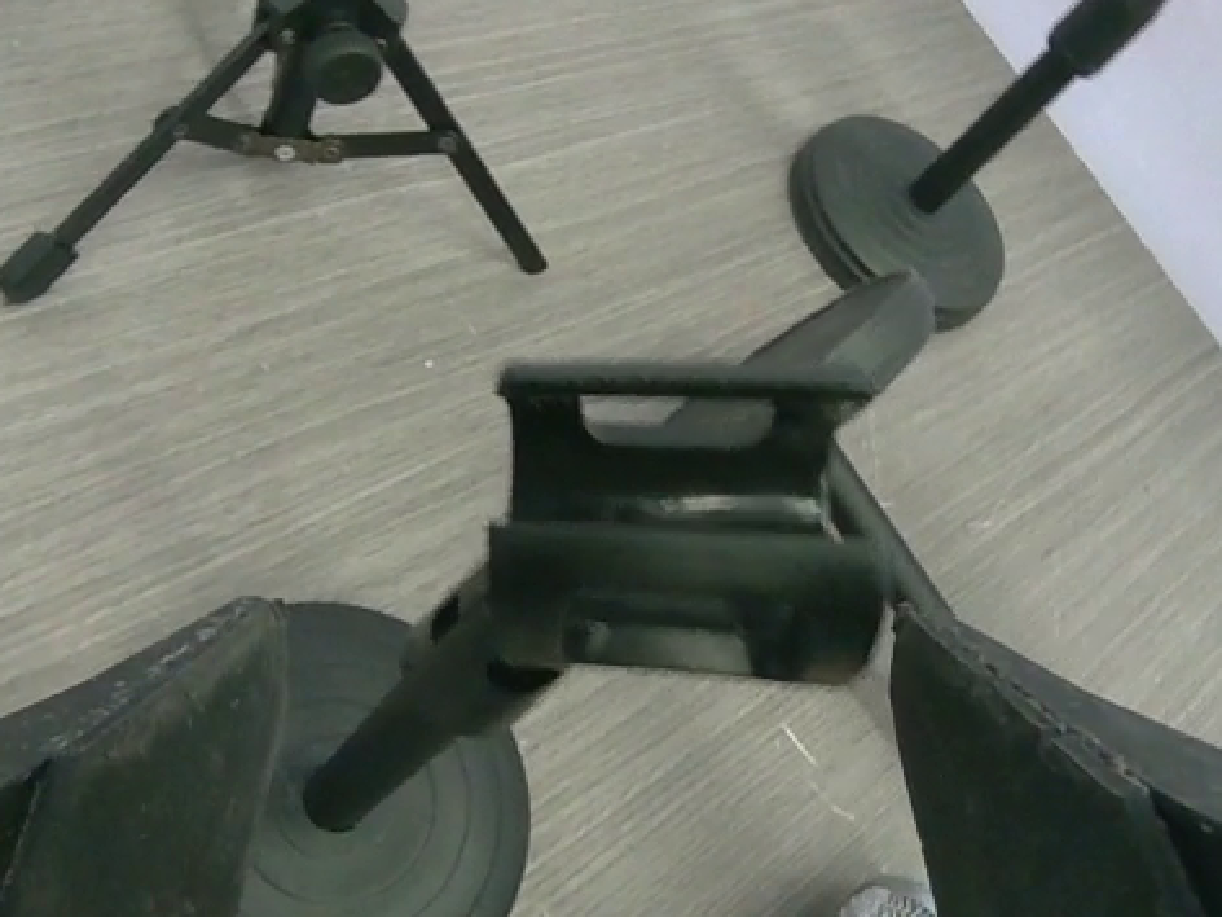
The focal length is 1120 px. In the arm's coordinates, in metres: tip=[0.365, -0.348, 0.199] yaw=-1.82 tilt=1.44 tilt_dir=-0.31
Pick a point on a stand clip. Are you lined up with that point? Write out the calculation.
Stand clip: at (674, 532)
Where the gripper would land if it went straight down: (586, 633)
Error right in the image ≈ 0.003 m
Error up in the image ≈ 0.006 m
Image right, in the arm's axes = (cos(yaw), sin(yaw)) = (cos(-1.82), sin(-1.82)) = (-0.247, -0.969)
Image up, in the arm's axes = (-sin(yaw), cos(yaw)) = (0.969, -0.247)
Move = error right × image right + error up × image up = 0.003 × (-0.247, -0.969) + 0.006 × (0.969, -0.247) = (0.005, -0.004) m
Target = tip + move = (0.365, -0.348) + (0.005, -0.004) = (0.370, -0.352) m
Distance to move = √(0.005² + (-0.004)²) = 0.006 m
Lined up (within 0.02 m)? 0.006 < 0.02, so yes
